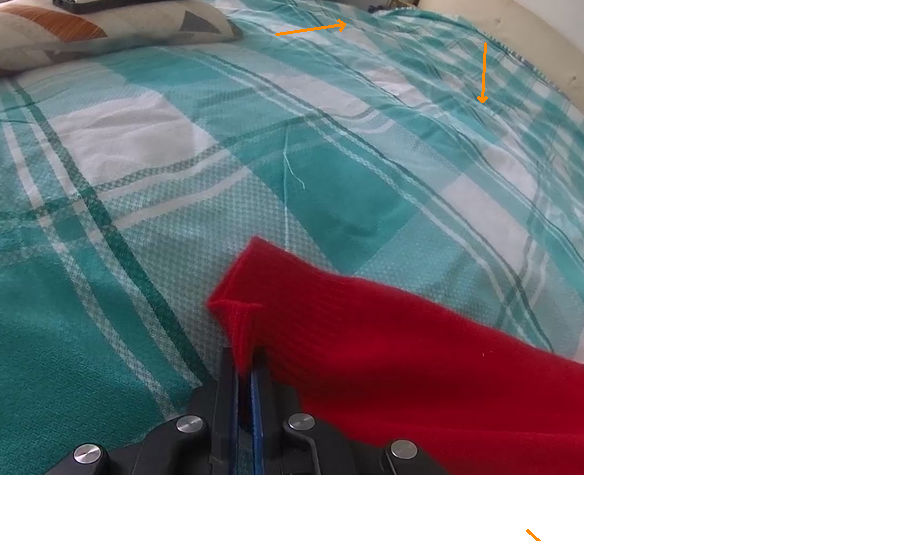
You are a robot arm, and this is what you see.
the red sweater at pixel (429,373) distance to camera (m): 0.107
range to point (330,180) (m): 0.180
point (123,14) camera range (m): 0.252
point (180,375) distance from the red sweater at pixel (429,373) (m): 0.087
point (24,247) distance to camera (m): 0.087
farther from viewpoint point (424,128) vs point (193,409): point (424,128)
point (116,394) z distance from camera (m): 0.075
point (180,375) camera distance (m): 0.089
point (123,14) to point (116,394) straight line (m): 0.353
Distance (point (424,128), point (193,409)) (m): 0.312
